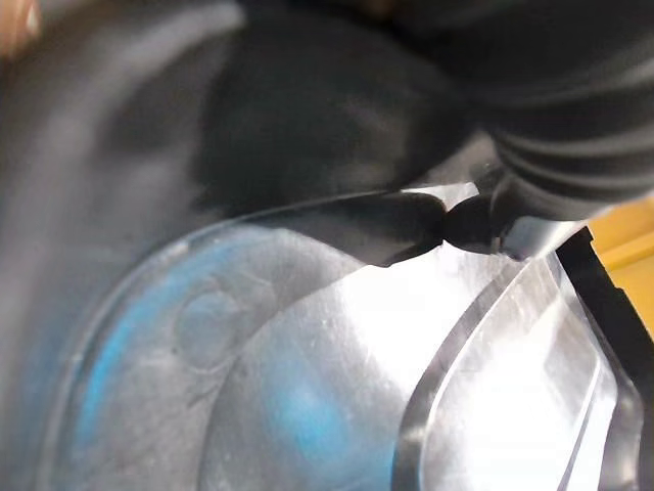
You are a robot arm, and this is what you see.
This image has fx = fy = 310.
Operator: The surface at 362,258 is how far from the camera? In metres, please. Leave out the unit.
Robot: 0.086
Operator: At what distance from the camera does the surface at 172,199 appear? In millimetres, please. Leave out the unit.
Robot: 68
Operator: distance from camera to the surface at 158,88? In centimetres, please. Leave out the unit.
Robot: 5.8
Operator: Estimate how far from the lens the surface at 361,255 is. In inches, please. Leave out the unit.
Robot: 3.4
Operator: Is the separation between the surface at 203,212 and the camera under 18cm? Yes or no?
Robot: Yes
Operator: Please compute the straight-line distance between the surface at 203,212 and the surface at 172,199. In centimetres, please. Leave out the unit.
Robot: 0.7
